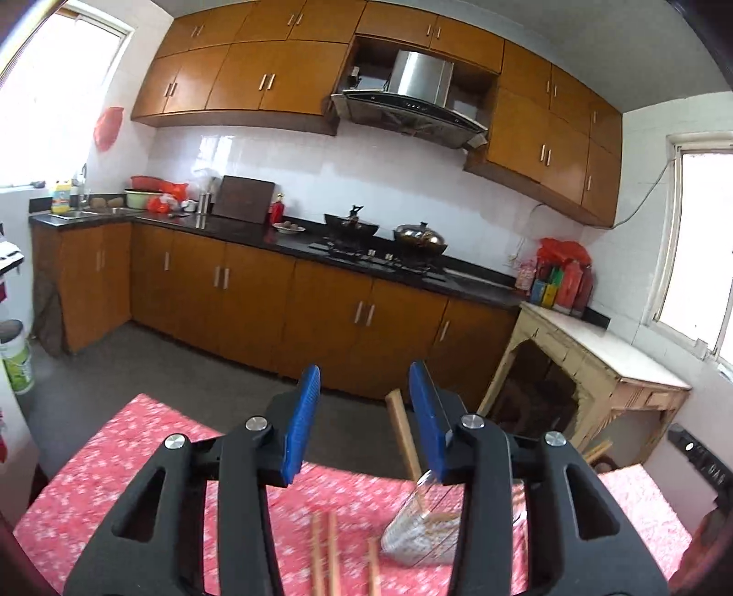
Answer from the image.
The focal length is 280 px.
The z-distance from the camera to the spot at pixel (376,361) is 1.38 m.
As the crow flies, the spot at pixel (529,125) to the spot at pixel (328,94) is 1.13 m.
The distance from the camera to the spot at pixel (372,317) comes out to 1.32 m.
